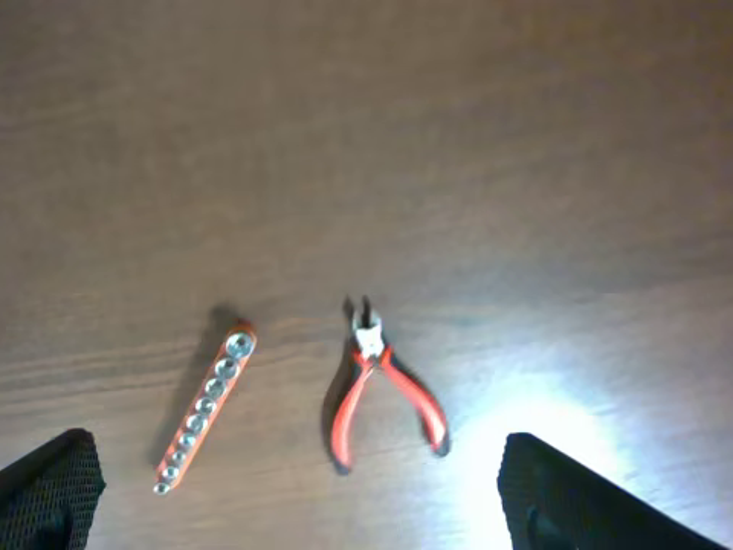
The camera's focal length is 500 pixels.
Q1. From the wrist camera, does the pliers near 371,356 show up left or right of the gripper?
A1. right

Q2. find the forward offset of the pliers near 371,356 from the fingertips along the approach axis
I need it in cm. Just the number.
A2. 18.7

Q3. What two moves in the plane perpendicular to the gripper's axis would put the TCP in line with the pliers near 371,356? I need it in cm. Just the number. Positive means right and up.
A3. 4.6, -10.3

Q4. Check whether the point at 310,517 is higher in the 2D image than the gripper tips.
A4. no

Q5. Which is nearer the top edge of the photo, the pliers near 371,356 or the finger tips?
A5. the pliers near 371,356

